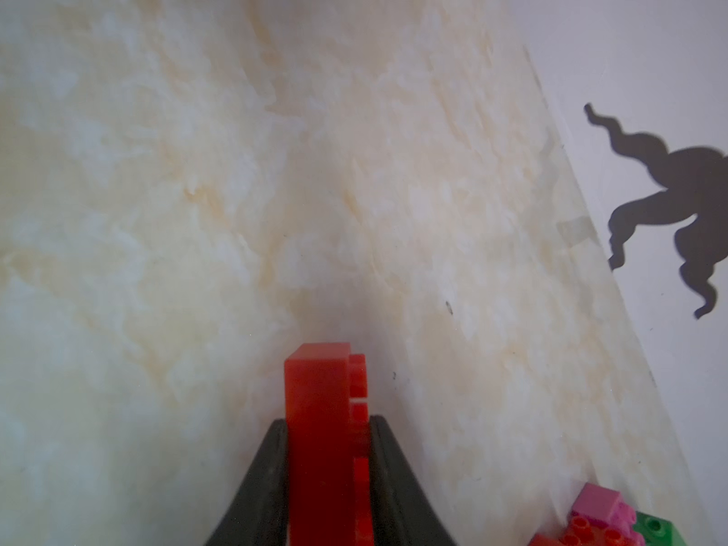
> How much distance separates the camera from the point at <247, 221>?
4.8 in
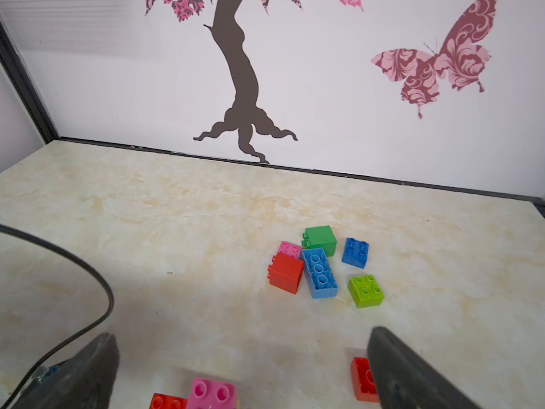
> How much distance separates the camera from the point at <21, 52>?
22.7 in
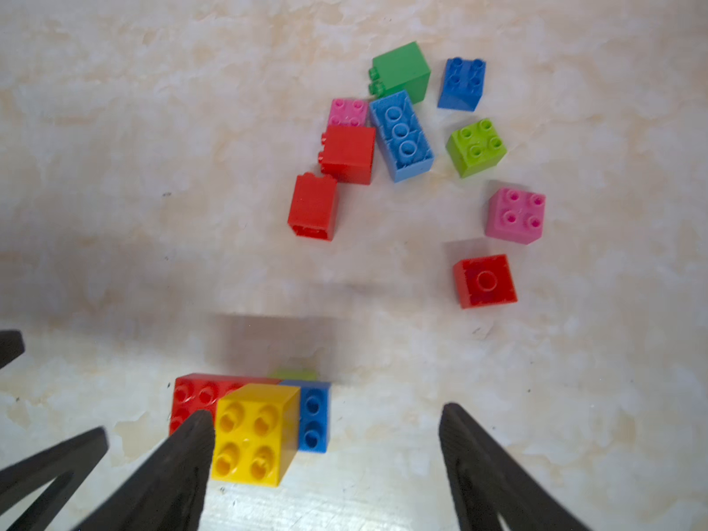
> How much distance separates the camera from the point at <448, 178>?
10.2 in
